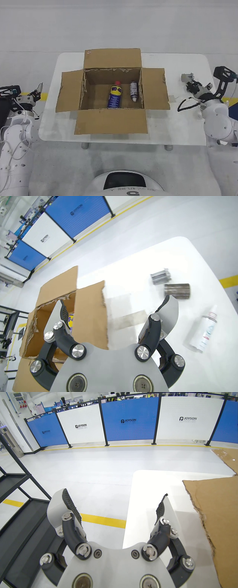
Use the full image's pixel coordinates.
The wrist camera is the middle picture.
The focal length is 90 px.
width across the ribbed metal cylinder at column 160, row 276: 67 millimetres.
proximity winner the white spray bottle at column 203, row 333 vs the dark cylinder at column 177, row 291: The white spray bottle.
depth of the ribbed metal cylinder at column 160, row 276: 320 millimetres.
